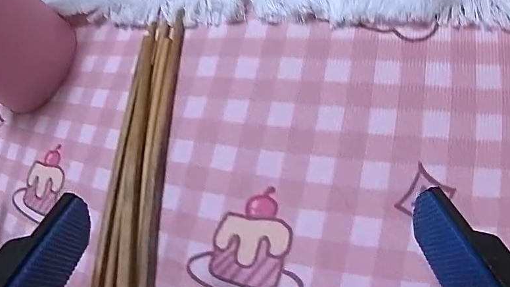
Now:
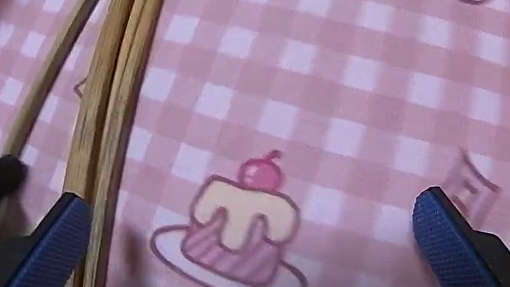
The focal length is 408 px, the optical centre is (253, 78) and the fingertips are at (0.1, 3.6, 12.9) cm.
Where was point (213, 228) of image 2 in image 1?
[230, 251]
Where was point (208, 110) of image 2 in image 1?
[219, 165]
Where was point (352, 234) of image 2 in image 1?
[335, 243]
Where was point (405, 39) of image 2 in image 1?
[364, 84]
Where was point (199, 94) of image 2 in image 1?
[212, 154]
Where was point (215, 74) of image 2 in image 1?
[222, 137]
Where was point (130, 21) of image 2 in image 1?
[152, 106]
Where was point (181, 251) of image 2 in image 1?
[209, 271]
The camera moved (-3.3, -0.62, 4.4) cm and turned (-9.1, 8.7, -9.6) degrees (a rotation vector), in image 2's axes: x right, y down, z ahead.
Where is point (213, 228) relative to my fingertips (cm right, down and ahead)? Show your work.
Same point in image 1: (230, 251)
Lens distortion: large, but it has little effect on this depth
Without the rotation = (230, 251) rotated by (9.1, -8.7, 9.6) degrees = (147, 171)
Disparity in x = 147 − 213 = -66 px
Pixels from centre = 147 − 253 = -106 px
Depth = (focal length × move right − pixels from centre × move ahead) / disparity = (408 × (-3.3) − (-106) × 4.4) / (-66) = (-1346.4 − (-466.4)) / (-66) = -880 / (-66) = 13.3 cm
Right of the camera ≈ -1.4 cm
Down from the camera ≈ 5.2 cm
From the fingertips = (right, down, depth) − fingertips = (-1.4, 5.2, 13.3) − (0.1, 3.6, 12.9) = (-1.5, 1.6, 0.4) cm
Would closing now pinch that exact spot? maybe
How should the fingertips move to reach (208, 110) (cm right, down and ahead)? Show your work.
Same point in image 1: (219, 165)
Lens distortion: small
Without the rotation = (219, 165) rotated by (9.1, -8.7, 9.6) degrees = (148, 88)
Disparity in x = 148 − 208 = -60 px
Pixels from centre = 148 − 253 = -105 px
Depth = (focal length × move right − pixels from centre × move ahead) / disparity = (408 × (-3.3) − (-105) × 4.4) / (-60) = (-1346.4 − (-462)) / (-60) = -884.4 / (-60) = 14.7 cm
Right of the camera = (x − centre x) × depth / focal length = (208 − 253) × 14.7 / 408 = -1.6 cm
Down from the camera = (y − centre y) × depth / focal length = (110 − 78) × 14.7 / 408 = 1.2 cm
From the fingertips = (right, down, depth) − fingertips = (-1.6, 1.2, 14.7) − (0.1, 3.6, 12.9) = (-1.7, -2.4, 1.8) cm
Would closing now pinch that exact spot? no
